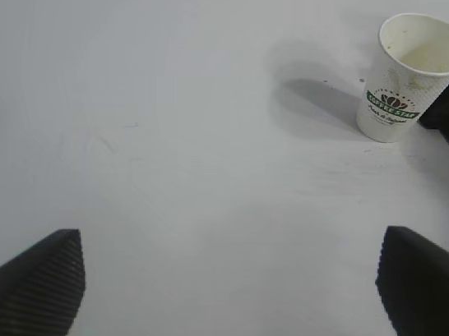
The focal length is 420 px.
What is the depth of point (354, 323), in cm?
35.3
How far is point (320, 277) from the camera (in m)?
0.375
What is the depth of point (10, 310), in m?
0.085
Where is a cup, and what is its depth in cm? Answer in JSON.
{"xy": [424, 52], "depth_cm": 44.8}
